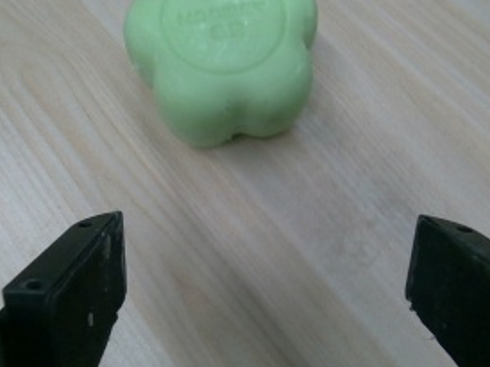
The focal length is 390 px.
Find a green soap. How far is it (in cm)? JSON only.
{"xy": [217, 42], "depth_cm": 11.8}
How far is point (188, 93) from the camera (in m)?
0.116
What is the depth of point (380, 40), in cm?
15.8
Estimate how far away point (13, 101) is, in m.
0.152
